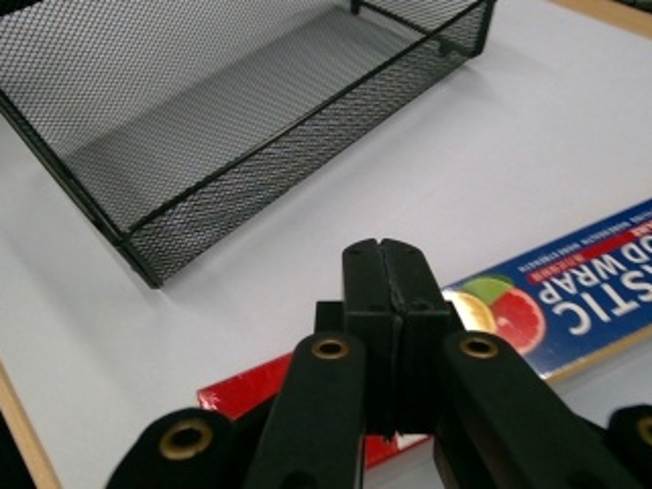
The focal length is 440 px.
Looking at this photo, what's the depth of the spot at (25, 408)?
It's about 0.231 meters away.

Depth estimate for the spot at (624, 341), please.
The spot at (624, 341) sits about 0.172 meters away.

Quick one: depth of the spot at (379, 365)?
Approximately 0.079 meters.

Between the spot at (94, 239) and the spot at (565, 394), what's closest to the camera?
The spot at (565, 394) is closer.

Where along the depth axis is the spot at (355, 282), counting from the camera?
It's 0.089 meters away.

